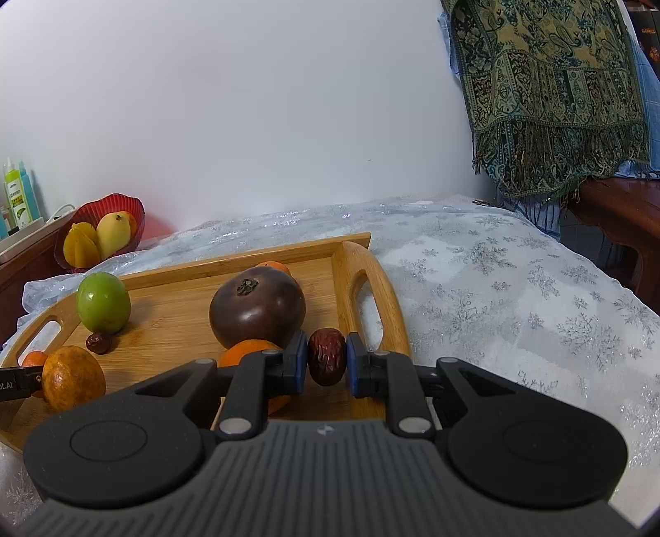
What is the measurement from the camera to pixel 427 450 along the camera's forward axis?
48 millimetres

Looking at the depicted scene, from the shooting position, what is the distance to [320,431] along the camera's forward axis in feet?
0.184

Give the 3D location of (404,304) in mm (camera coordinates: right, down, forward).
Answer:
(62, 32, 238)

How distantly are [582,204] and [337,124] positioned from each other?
0.512m

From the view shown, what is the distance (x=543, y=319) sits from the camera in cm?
19.2

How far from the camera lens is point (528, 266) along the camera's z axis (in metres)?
0.262

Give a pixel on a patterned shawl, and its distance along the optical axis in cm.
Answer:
(549, 95), 43.0 cm

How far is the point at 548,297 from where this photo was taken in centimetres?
21.3

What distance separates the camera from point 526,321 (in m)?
0.195

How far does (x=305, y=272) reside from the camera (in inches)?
11.52

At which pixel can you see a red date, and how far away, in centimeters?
(327,362), 12.5 centimeters

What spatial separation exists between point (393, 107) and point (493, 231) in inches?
14.03

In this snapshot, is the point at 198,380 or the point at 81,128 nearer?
the point at 198,380

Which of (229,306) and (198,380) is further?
(229,306)

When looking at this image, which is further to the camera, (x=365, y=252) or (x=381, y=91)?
(x=381, y=91)

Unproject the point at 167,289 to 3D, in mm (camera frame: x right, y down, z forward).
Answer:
(-177, 28, 308)

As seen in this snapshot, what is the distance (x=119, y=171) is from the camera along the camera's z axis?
58.6cm

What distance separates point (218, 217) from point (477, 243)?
1.749ft

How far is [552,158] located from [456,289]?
1.503ft
